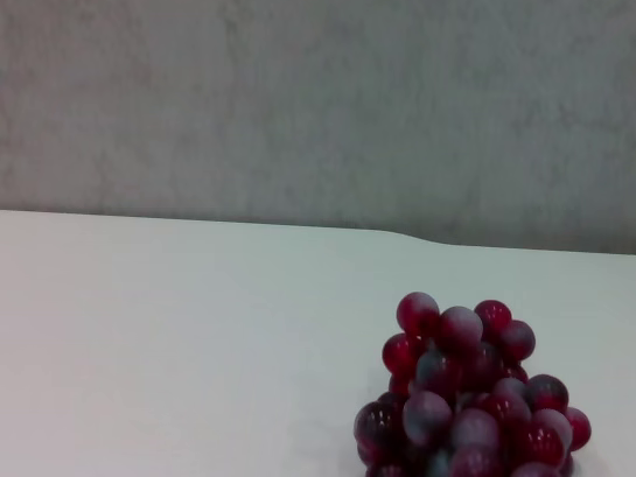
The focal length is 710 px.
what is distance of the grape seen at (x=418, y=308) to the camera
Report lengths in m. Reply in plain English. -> The distance between the lens and the grape seen at (x=418, y=308) is 0.292 m.
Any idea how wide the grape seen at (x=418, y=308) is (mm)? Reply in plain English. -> The breadth of the grape seen at (x=418, y=308) is about 17 mm.
